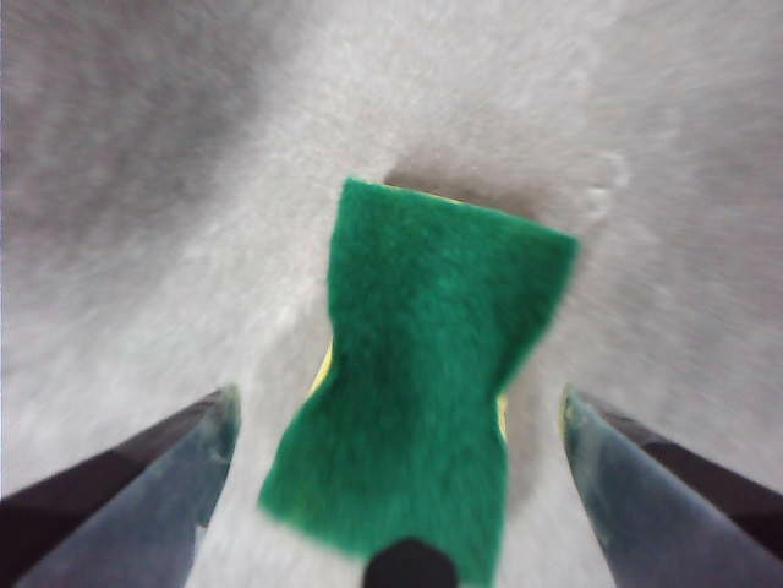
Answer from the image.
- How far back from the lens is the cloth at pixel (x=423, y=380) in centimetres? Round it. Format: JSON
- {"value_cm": 15}
